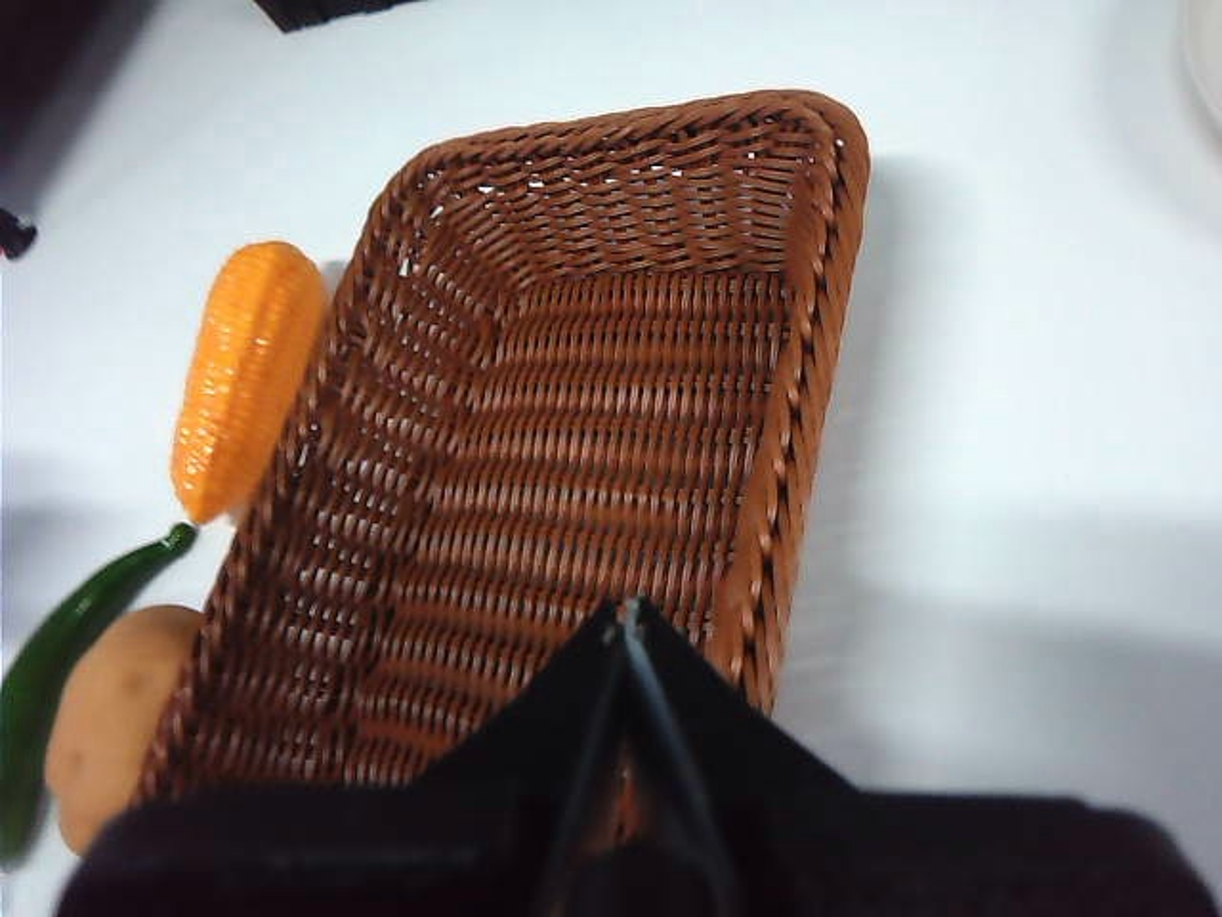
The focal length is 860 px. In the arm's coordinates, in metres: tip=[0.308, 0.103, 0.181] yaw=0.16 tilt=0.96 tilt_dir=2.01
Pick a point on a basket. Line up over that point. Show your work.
Basket: at (562, 402)
Going straight down, the gripper lands at: (827, 820)
Offset right in the image ≈ -0.081 m
Offset up in the image ≈ 0.151 m
Image right, in the arm's axes = (cos(yaw), sin(yaw)) = (cos(0.16), sin(0.16)) = (0.987, 0.159)
Image up, in the arm's axes = (-sin(yaw), cos(yaw)) = (-0.159, 0.987)
Move = offset right * image right + offset up * image up = -0.081 * (0.987, 0.159) + 0.151 * (-0.159, 0.987) = (-0.104, 0.136) m
Goal = tip + move = (0.308, 0.103) + (-0.104, 0.136) = (0.204, 0.239) m
Length of the move = sqrt((-0.104)^2 + 0.136^2) = 0.171 m
Lined up before moving (within 0.02 m)? 0.171 >= 0.02, so no
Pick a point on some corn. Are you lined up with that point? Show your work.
Corn: at (270, 295)
Going straight down, the gripper lands at: (827, 820)
Offset right in the image ≈ -0.204 m
Offset up in the image ≈ 0.211 m
Image right, in the arm's axes = (cos(yaw), sin(yaw)) = (cos(0.16), sin(0.16)) = (0.987, 0.159)
Image up, in the arm's axes = (-sin(yaw), cos(yaw)) = (-0.159, 0.987)
Move = offset right * image right + offset up * image up = -0.204 * (0.987, 0.159) + 0.211 * (-0.159, 0.987) = (-0.235, 0.176) m
Goal = tip + move = (0.308, 0.103) + (-0.235, 0.176) = (0.073, 0.279) m
Length of the move = sqrt((-0.235)^2 + 0.176^2) = 0.294 m
Lined up (within 0.02 m)? 0.294 >= 0.02, so no
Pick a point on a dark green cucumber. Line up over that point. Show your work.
Dark green cucumber: at (35, 677)
Going straight down, the gripper lands at: (827, 820)
Offset right in the image ≈ -0.329 m
Offset up in the image ≈ 0.069 m
Image right, in the arm's axes = (cos(yaw), sin(yaw)) = (cos(0.16), sin(0.16)) = (0.987, 0.159)
Image up, in the arm's axes = (-sin(yaw), cos(yaw)) = (-0.159, 0.987)
Move = offset right * image right + offset up * image up = -0.329 * (0.987, 0.159) + 0.069 * (-0.159, 0.987) = (-0.336, 0.016) m
Goal = tip + move = (0.308, 0.103) + (-0.336, 0.016) = (-0.028, 0.119) m
Length of the move = sqrt((-0.336)^2 + 0.016^2) = 0.336 m
Lined up before moving (within 0.02 m)? 0.336 >= 0.02, so no
